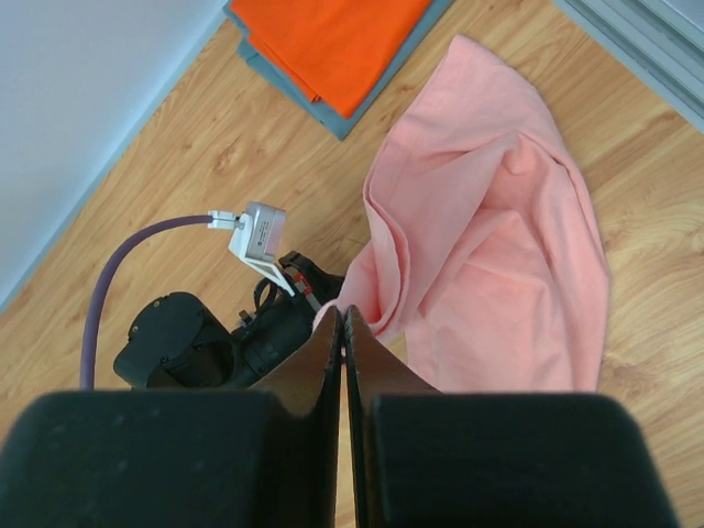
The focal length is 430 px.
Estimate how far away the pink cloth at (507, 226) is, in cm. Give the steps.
True size ≈ 21.2 cm
Edge pixels: (363, 190), (602, 251)
Size in pixels = √((602 − 363)² + (251 − 190)²) = 247 px
Distance from the camera = focal length × true size ÷ size in pixels = 430 × 21.2 ÷ 247 = 36.9 cm
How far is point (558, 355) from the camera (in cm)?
33.7
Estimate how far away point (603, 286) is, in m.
0.34
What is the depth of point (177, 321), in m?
0.28
